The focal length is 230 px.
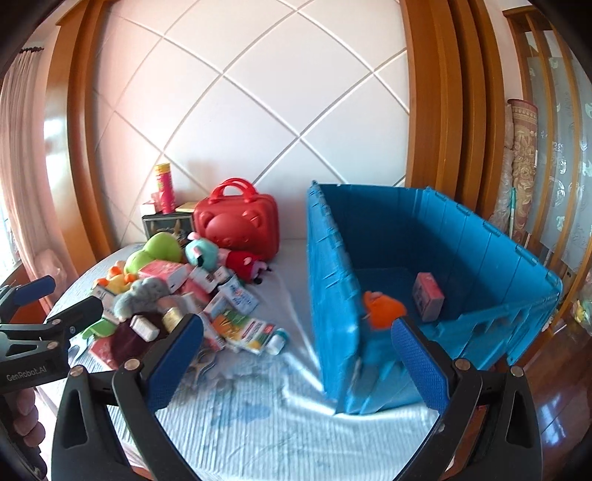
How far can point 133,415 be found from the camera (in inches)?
1.39

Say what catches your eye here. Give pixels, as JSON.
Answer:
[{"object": "blue container", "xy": [425, 281]}, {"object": "polished wood floor", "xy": [555, 388]}]
